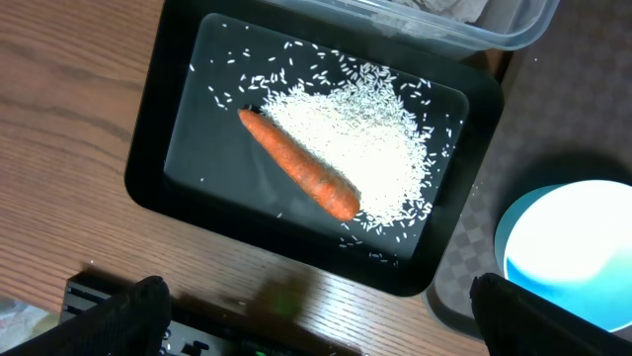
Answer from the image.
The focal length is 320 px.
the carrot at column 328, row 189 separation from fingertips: 17.2 centimetres
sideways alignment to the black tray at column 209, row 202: 10.3 centimetres left
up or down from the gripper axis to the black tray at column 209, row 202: down
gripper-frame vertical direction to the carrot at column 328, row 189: down
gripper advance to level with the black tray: 19.3 centimetres
